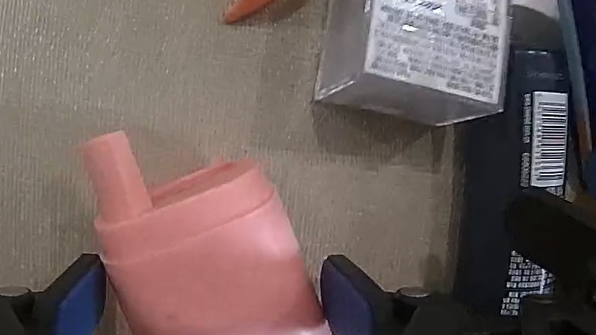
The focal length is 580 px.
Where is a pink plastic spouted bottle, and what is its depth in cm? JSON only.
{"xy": [209, 272], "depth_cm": 12.6}
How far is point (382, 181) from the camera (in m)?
0.192
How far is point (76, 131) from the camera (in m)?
0.183
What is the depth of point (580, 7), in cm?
16.5
